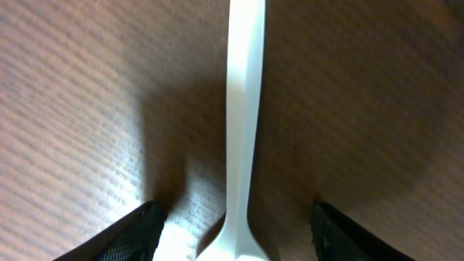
Q: Alignment to the white plastic spoon, two components please: lateral and vertical.
A: right by 0.001 meters, then down by 0.011 meters
